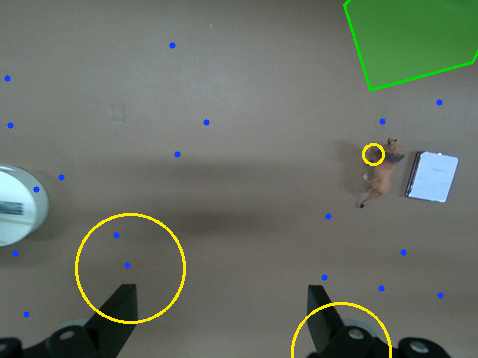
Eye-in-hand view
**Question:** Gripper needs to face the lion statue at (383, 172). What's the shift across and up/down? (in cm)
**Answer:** right: 23.9 cm / up: 5.1 cm

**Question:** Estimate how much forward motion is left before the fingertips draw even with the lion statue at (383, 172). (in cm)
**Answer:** 30.8 cm

